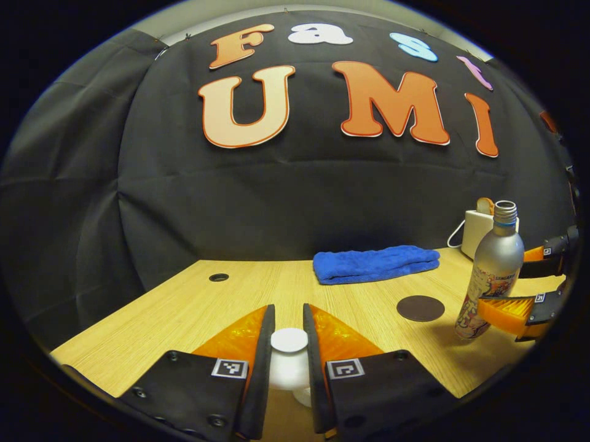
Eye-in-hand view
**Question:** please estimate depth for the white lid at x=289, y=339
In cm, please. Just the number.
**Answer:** 8.9

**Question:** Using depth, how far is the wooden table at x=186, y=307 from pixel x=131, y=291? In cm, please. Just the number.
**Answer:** 44.5

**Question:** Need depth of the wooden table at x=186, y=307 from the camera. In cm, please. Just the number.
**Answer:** 32.5

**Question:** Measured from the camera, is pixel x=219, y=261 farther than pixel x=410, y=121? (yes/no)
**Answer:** Yes

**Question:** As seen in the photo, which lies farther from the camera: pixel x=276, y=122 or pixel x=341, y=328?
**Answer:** pixel x=276, y=122

